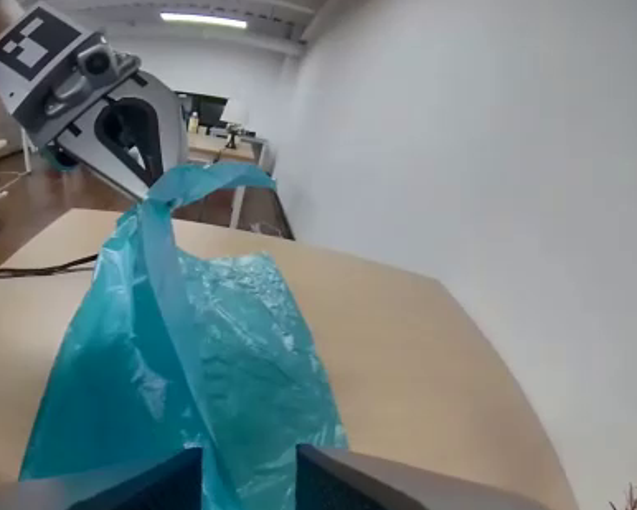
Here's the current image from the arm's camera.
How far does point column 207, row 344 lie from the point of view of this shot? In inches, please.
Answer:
9.7 in
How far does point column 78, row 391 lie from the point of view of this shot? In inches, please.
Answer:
5.1 in
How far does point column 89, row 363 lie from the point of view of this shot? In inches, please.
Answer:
6.2 in
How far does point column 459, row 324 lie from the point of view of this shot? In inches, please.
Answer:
22.6 in
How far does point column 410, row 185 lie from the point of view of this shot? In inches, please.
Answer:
41.8 in
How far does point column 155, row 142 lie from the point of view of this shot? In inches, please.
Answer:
5.9 in
